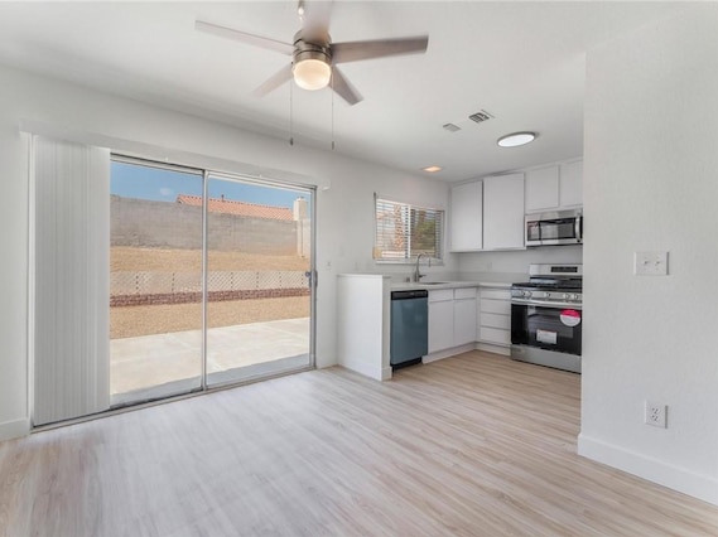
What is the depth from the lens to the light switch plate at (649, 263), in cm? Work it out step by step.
Edges: (633, 263), (668, 263)
Physical size parallel to the image plane: about 19.0 cm
Size in pixels = 668 - 633 = 35 px
Focal length: about 330 px
Depth = focal length * physical size / size in pixels = 330 * 19.0 / 35 = 179.1 cm
